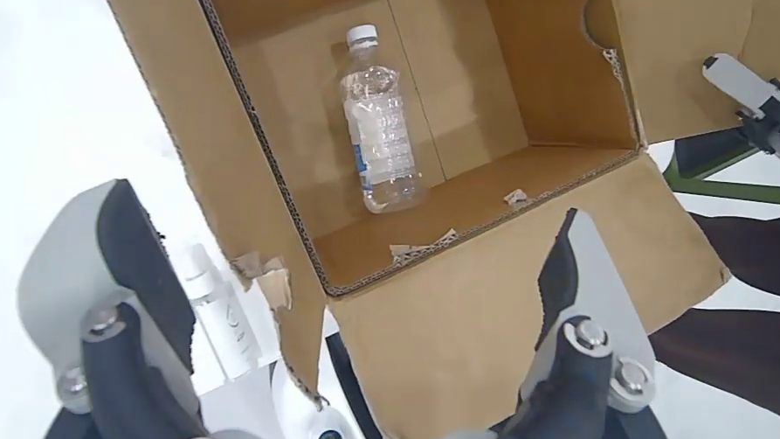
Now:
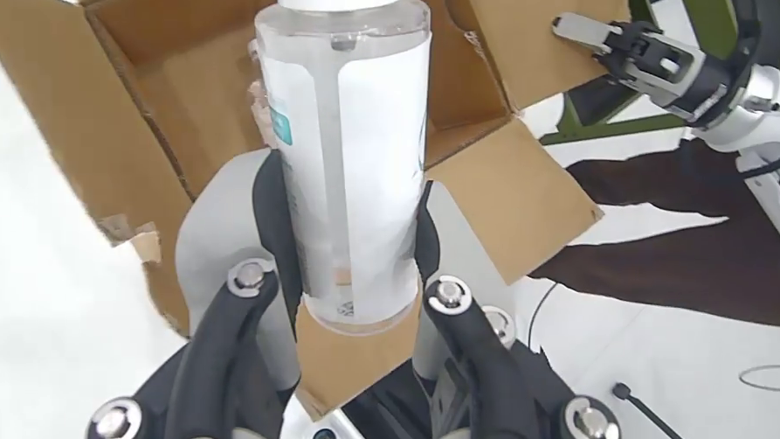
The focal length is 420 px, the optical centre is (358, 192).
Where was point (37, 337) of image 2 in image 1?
hidden
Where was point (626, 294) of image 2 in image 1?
[677, 362]
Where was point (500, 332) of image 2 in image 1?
on the gripper
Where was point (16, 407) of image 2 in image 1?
[36, 359]
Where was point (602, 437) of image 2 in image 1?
on the gripper
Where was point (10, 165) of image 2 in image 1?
[72, 115]
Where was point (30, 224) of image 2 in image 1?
[81, 179]
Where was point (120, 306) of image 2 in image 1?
hidden
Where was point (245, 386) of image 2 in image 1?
on the gripper
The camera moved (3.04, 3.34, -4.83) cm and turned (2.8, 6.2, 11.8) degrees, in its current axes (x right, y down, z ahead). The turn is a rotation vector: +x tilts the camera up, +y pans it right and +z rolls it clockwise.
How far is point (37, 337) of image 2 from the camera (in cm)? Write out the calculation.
Same point in image 1: hidden, so can't triangulate
Depth by eye ≈ 41.6 cm
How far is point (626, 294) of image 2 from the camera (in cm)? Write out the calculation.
Same point in image 1: (677, 362)
Lens distortion: too large to triangulate
Depth by eye ≈ 91.3 cm
